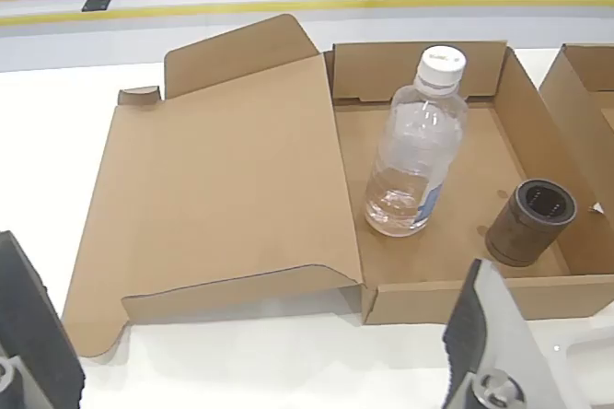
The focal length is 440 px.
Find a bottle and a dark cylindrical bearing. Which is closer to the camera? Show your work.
Bottle: at (425, 126), depth ≈ 32.5 cm
Dark cylindrical bearing: at (539, 207), depth ≈ 38.6 cm
Depths: 32.5 < 38.6
Closer to the camera: bottle
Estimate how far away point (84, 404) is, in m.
0.362
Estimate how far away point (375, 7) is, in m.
2.155
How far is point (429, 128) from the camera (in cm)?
32.5
